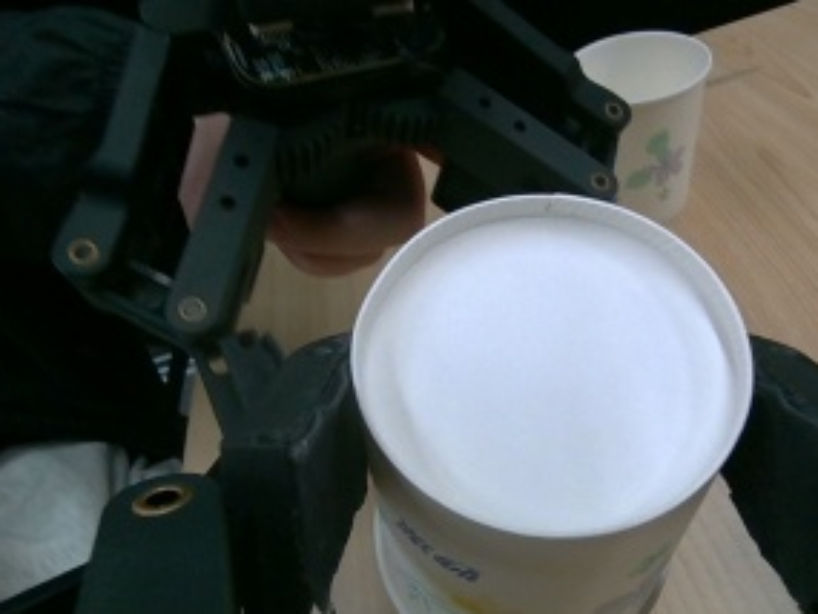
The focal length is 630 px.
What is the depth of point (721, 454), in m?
0.07
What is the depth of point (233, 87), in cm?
13.4
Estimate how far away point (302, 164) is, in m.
0.14
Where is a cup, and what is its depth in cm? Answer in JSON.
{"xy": [549, 374], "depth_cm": 8.6}
